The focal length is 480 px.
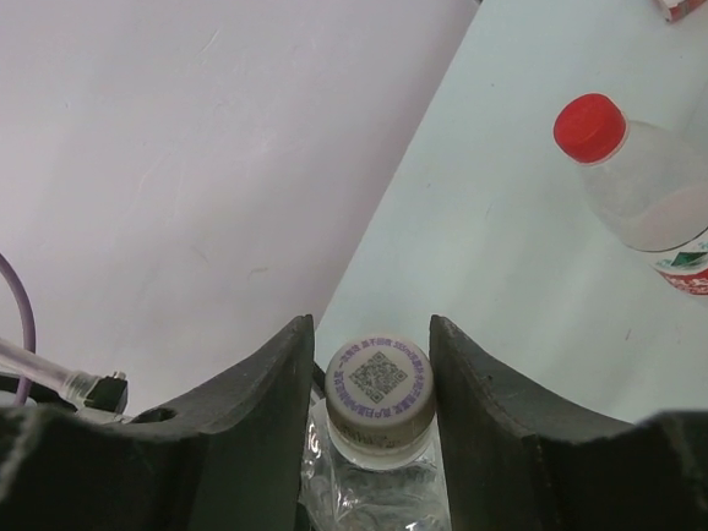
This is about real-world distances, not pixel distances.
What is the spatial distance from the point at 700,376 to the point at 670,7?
34.9 centimetres

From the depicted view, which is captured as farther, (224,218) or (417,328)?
(224,218)

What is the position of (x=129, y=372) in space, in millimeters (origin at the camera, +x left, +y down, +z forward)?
(351, 168, 757)

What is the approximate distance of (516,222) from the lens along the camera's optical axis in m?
0.552

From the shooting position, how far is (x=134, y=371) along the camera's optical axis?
760 mm

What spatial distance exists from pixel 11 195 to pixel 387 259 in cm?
50.7

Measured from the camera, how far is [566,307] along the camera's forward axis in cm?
45.8

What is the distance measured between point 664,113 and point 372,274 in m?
0.432

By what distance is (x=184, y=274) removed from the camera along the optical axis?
2.474 feet

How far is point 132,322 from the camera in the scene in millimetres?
739

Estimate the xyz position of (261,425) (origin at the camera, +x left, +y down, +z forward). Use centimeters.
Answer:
(1.5, 2.7, 8.0)

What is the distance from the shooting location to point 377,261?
749 millimetres

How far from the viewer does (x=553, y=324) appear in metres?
0.462

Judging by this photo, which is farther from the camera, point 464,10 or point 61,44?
point 464,10

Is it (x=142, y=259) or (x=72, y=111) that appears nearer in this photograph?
(x=72, y=111)

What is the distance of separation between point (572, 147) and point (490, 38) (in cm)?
58.7

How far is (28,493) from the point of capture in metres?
0.033

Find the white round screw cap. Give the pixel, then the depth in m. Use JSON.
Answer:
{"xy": [380, 387], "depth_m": 0.123}
